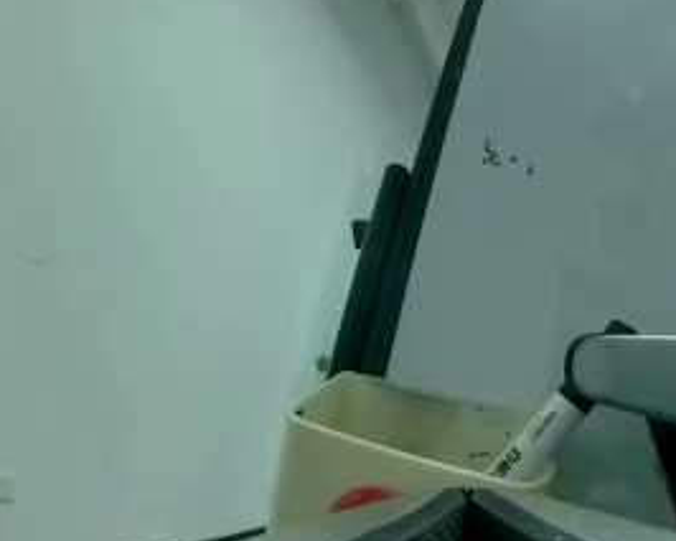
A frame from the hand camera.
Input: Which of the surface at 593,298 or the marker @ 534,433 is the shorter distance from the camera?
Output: In this photo, of the surface at 593,298 and the marker @ 534,433, the one closer to the camera is the marker @ 534,433.
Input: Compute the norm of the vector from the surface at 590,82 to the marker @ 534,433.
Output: The straight-line distance between the surface at 590,82 and the marker @ 534,433 is 30.1 centimetres.
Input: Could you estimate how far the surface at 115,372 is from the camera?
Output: The estimated depth of the surface at 115,372 from the camera is 127.7 centimetres.
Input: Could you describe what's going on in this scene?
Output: A whiteboard with a dark frame stands at a tilt against a pale, greenish-white wall. In front of it is a cream-coloured open container with a red patch on its front, and a black-and-white pen leans into it. Part of a grey and black gripper shows along the bottom edge.
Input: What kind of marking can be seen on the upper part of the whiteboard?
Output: Small black handwritten characters
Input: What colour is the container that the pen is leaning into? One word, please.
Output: Cream
